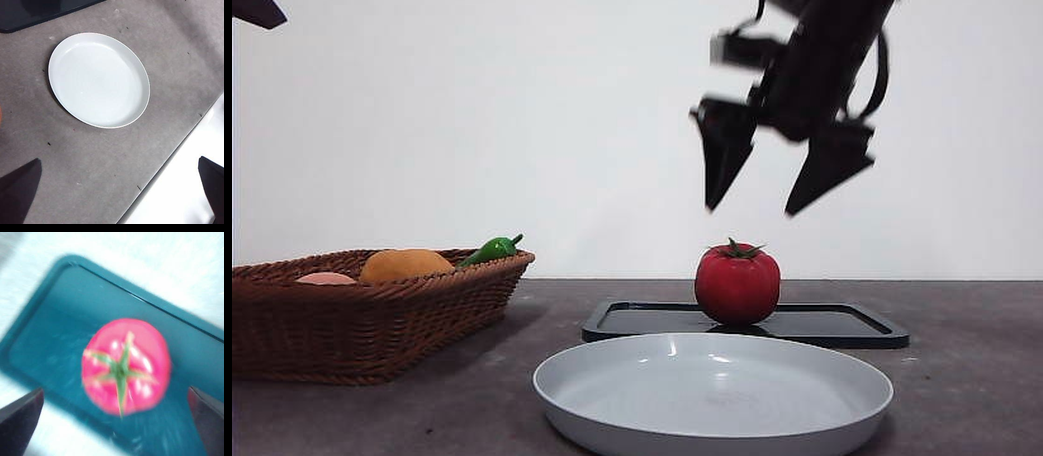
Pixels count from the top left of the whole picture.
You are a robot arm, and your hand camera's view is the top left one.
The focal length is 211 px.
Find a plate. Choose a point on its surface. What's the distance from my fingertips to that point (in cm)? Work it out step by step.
Where the fingertips would meet: at (122, 163), depth ≈ 12.3 cm
Plate: at (99, 79), depth ≈ 38.6 cm
Forward = object depth - fingertip depth = 38.6 - 12.3 = 26.3 cm
Right of the fingertips ≈ -4.0 cm
Down from the fingertips ≈ -8.9 cm
Distance = √(forward² + right² + down²) = √(26.3² + (-4.0)² + (-8.9)²) = 28.1 cm
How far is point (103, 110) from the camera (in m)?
0.37
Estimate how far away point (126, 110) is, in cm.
38.6
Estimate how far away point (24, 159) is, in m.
0.29
